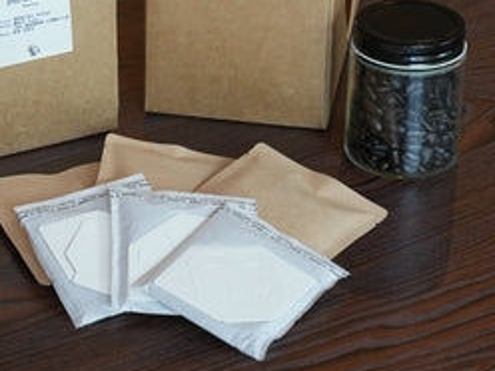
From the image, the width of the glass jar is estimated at 0.07 m.
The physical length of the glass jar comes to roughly 0.11 m.
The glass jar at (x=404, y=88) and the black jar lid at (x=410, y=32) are 0.03 m apart.
